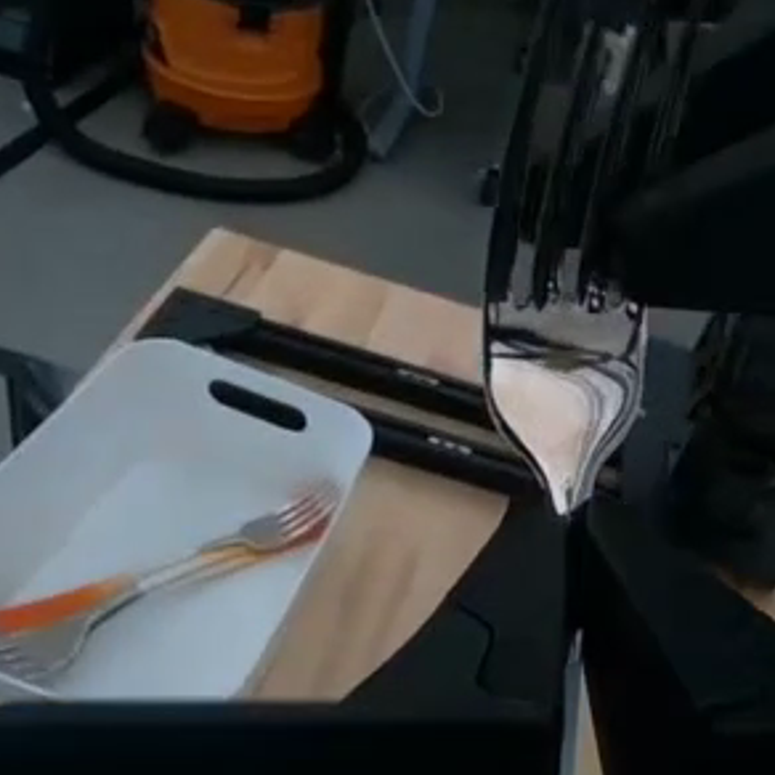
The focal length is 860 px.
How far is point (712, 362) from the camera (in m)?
0.485
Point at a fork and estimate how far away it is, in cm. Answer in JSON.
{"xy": [41, 627], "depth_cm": 38.6}
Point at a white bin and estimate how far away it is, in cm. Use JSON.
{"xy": [147, 468], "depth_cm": 47.1}
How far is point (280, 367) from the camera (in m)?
0.567
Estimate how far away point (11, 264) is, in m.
1.807
